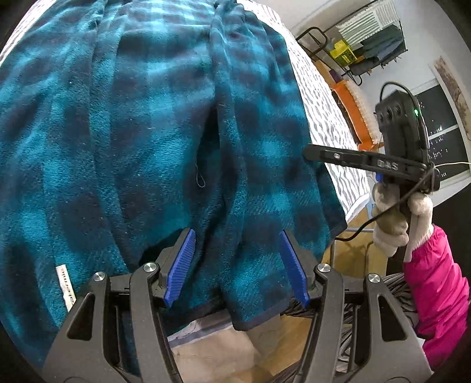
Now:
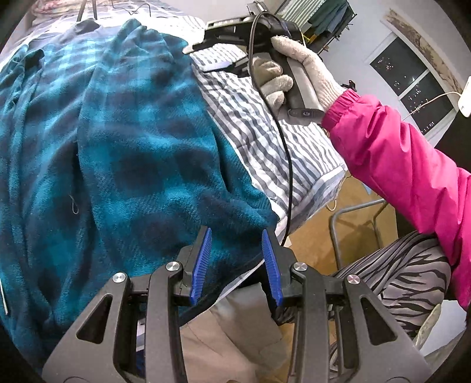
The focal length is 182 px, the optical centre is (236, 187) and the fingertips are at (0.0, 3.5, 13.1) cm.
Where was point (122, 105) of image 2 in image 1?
[251, 85]
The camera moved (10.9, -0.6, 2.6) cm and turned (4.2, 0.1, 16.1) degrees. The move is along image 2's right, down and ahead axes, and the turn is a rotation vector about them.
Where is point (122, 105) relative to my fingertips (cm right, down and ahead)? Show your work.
Match in image 1: (251, 85)
Lens distortion: too large to triangulate
Estimated depth ≈ 16.1 cm
Right of the camera ≈ -12.9 cm
Down from the camera ≈ -9.3 cm
From the fingertips = (right, down, depth) - fingertips = (-12.9, -9.3, 16.1) - (0.0, 3.5, 13.1) = (-12.9, -12.8, 3.0) cm
Between the fingers? no
